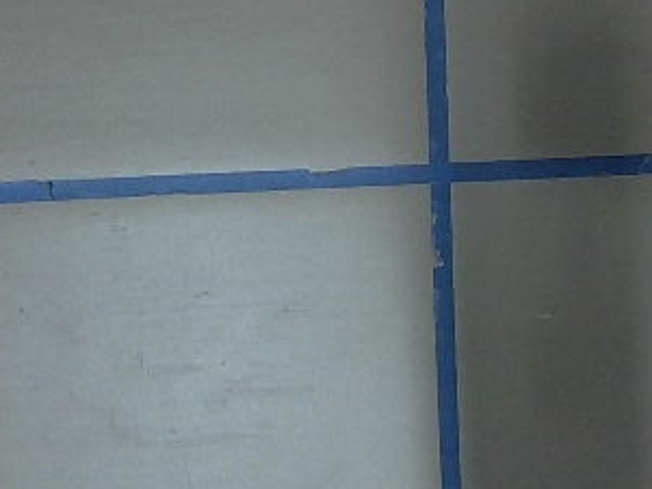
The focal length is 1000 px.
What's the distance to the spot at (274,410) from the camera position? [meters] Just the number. 0.511
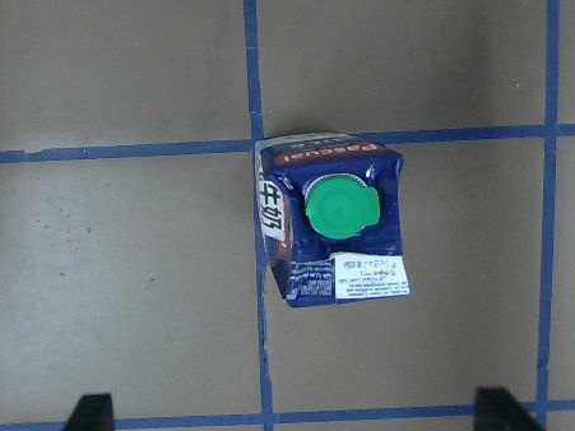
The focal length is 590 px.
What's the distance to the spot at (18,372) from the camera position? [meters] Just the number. 0.506
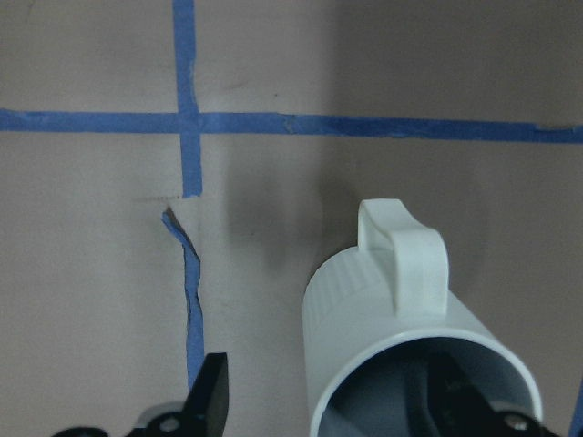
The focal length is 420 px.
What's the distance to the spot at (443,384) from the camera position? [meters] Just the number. 0.134
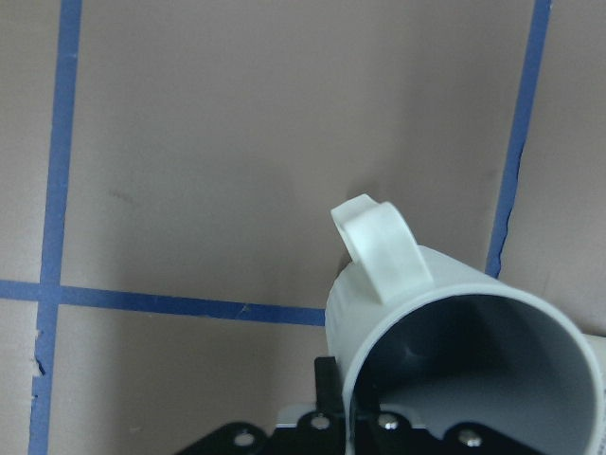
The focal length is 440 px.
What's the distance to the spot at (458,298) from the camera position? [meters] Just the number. 0.216
